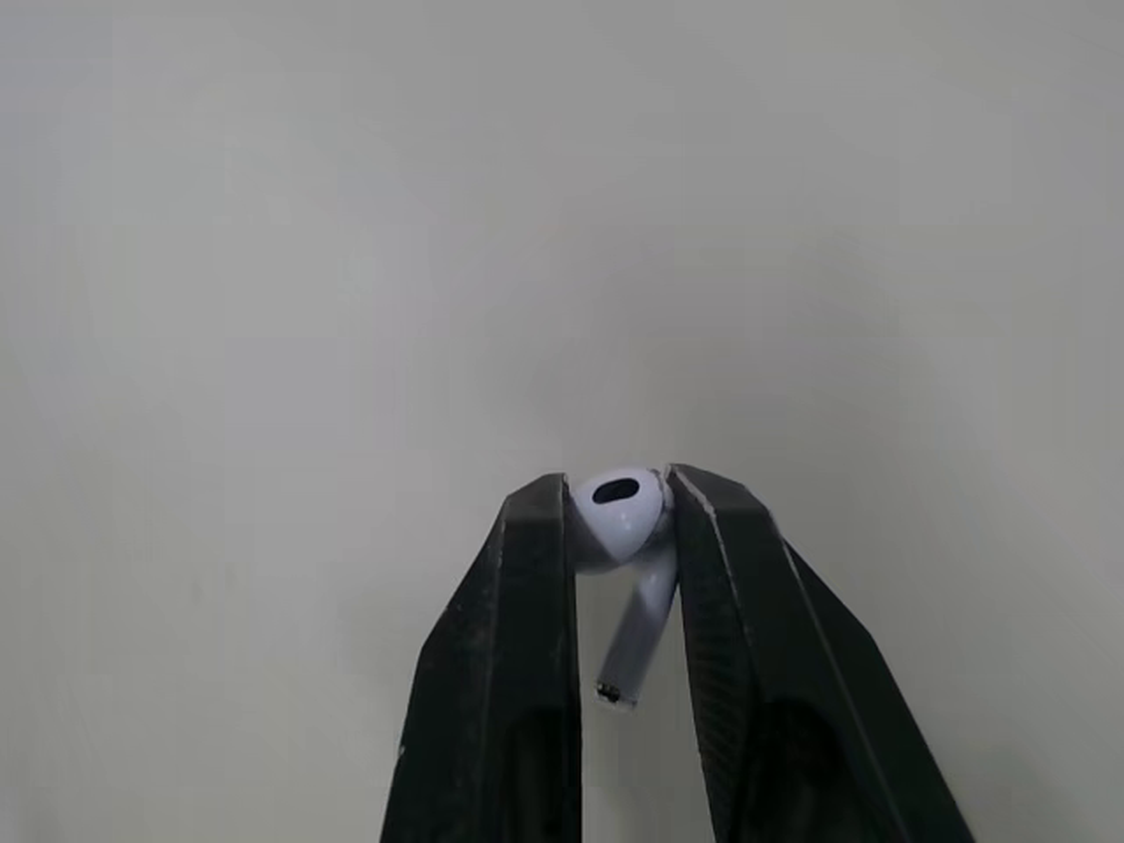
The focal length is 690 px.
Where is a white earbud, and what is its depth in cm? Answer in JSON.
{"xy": [622, 504], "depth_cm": 8.4}
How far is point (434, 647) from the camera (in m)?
0.067
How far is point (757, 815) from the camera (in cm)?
6.5
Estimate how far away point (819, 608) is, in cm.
6.8
